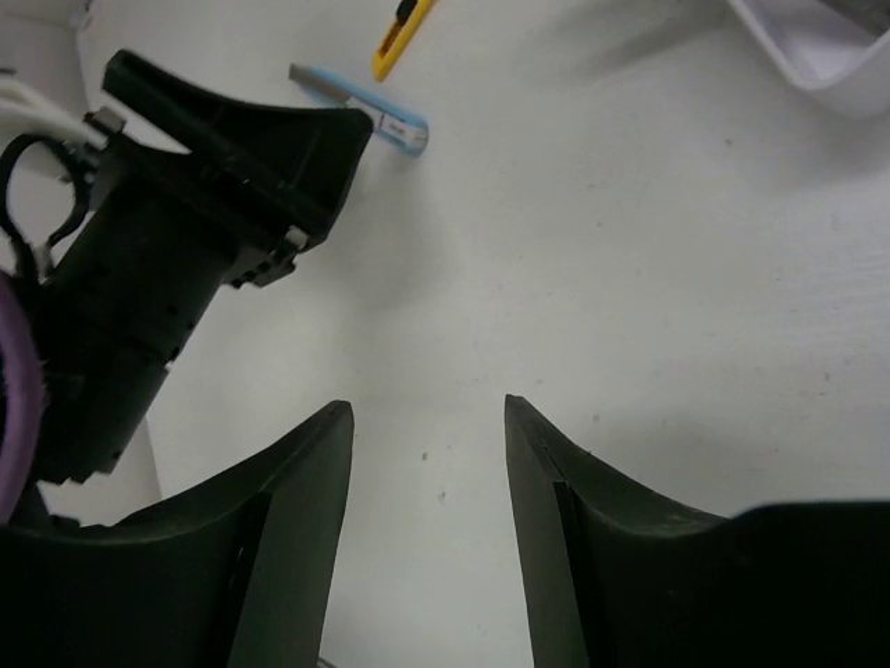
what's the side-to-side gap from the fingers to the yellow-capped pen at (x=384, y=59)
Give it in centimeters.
3 cm to the left
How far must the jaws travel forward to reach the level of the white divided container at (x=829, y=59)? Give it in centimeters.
Approx. 10 cm
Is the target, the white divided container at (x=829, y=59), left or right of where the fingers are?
Right
